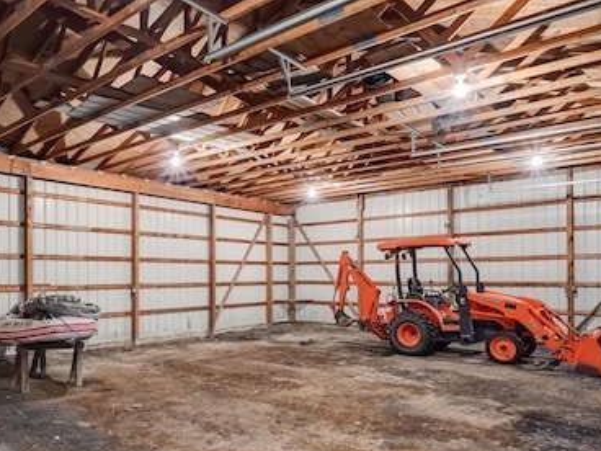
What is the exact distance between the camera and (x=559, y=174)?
934 cm

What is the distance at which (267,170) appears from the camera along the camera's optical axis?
29.0 ft

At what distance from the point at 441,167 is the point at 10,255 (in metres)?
7.18

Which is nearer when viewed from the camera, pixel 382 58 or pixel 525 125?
pixel 382 58

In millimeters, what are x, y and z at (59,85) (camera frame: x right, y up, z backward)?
(-2580, 1489, -4913)

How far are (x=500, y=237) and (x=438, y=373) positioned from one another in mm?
4522

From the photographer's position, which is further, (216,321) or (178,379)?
(216,321)

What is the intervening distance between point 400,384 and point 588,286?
16.9 ft

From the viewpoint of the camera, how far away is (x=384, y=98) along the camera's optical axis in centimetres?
585

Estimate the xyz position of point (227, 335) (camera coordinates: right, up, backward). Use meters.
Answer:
(-1.56, -2.35, -9.83)

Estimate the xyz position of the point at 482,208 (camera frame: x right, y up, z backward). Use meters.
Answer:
(3.48, 0.28, -10.10)

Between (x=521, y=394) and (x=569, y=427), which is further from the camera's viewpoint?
(x=521, y=394)

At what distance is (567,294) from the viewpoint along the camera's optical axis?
915cm

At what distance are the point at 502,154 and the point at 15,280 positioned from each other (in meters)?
7.80

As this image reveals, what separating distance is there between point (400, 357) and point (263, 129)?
3.97 metres

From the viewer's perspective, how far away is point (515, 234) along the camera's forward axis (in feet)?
32.1

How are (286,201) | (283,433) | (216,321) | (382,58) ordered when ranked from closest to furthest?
(283,433)
(382,58)
(216,321)
(286,201)

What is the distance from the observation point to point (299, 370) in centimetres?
626

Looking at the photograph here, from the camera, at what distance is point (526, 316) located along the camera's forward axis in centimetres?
673

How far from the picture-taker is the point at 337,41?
4395mm

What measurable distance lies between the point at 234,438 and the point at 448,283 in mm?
7582

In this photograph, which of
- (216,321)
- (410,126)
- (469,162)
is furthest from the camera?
(216,321)

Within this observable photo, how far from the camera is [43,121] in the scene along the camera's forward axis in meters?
6.36
